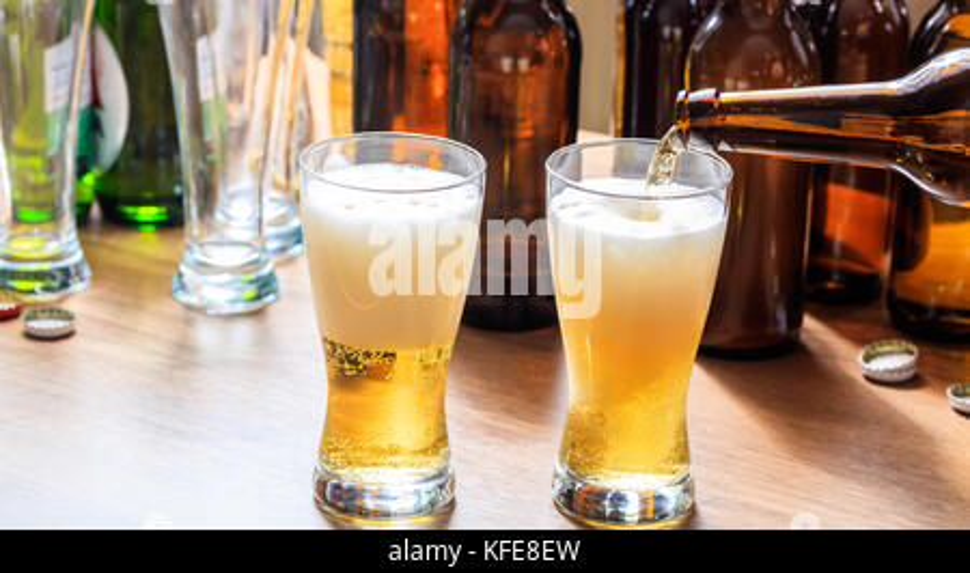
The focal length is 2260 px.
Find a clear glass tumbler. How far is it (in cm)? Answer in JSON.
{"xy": [389, 311], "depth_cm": 99.1}
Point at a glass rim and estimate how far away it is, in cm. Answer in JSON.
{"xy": [395, 136], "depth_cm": 104.7}
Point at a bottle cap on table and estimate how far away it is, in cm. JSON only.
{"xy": [889, 360], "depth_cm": 120.2}
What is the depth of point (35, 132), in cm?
125.9
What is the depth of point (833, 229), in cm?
132.5
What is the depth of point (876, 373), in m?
1.190
